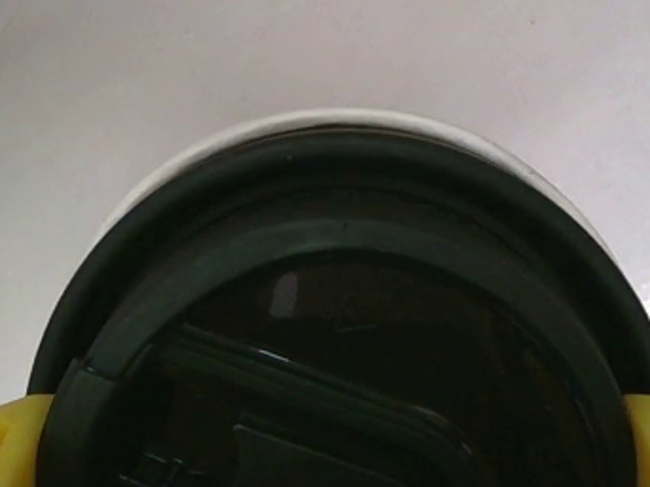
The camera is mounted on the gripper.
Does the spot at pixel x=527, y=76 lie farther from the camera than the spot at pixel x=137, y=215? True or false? True
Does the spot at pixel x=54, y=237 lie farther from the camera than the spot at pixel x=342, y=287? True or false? True
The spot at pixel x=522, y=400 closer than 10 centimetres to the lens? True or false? True
